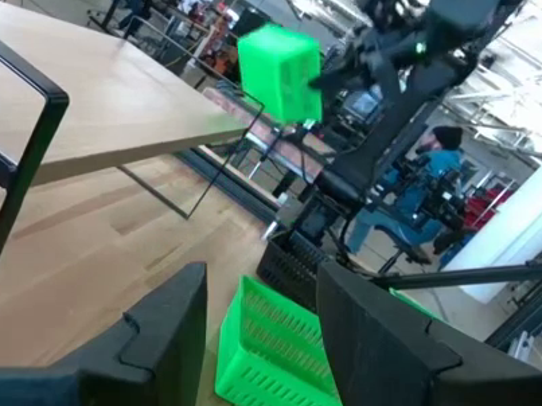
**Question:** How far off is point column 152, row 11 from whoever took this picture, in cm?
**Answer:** 317.9 cm

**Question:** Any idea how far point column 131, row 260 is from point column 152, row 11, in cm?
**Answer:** 321.9 cm

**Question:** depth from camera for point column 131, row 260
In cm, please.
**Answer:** 42.2 cm

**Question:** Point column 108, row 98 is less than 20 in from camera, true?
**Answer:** yep

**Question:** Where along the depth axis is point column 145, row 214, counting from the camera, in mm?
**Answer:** 525 mm

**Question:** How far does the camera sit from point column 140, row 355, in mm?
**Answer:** 59 mm

